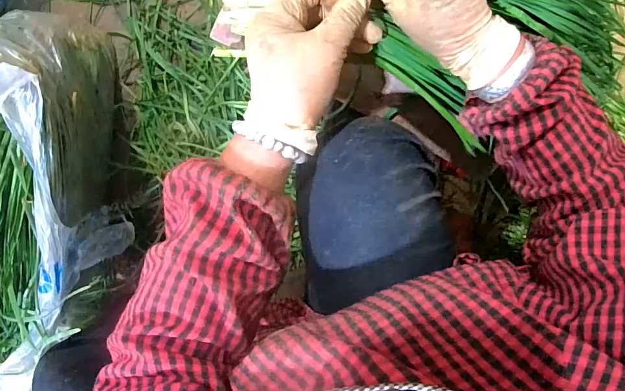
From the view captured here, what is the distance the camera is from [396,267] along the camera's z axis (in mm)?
301

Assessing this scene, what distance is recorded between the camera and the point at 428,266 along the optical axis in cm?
31.1

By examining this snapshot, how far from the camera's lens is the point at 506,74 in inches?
9.81

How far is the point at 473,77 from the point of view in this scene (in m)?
0.261

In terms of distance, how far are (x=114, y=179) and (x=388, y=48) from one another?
0.627m

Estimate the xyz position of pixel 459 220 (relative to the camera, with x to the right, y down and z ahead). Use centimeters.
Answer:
(28.6, 5.1, 73.7)

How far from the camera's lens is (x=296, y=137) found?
26.1 cm

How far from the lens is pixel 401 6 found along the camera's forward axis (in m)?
0.250

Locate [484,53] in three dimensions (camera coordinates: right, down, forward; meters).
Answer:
(0.123, -0.097, 0.249)

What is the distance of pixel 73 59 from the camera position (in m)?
0.520

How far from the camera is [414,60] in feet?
1.028

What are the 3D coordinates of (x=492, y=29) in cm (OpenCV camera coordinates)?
(13.1, -11.6, 24.6)

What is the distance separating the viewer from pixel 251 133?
0.263m
